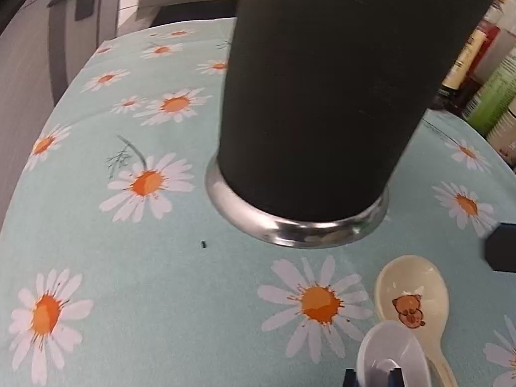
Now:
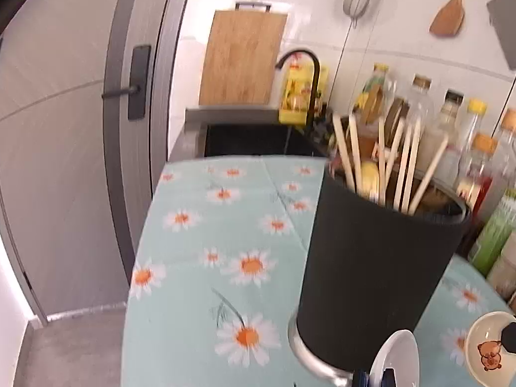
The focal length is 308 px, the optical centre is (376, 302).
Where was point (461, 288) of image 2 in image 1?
[456, 142]
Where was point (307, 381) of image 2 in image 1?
[223, 235]
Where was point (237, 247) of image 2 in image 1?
[163, 90]
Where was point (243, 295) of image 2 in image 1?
[155, 135]
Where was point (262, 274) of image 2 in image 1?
[187, 111]
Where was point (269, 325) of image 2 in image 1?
[182, 165]
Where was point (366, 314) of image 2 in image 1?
[322, 90]
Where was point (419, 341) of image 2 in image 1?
[405, 189]
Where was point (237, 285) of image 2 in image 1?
[150, 125]
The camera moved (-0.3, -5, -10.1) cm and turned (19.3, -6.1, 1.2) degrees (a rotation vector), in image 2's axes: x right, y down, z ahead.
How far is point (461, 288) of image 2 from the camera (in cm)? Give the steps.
In image 1: (456, 142)
Lens distortion: too large to triangulate
Estimated depth ≈ 42.4 cm
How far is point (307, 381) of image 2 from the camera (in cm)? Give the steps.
In image 1: (223, 235)
Lens distortion: too large to triangulate
Estimated depth ≈ 25.3 cm
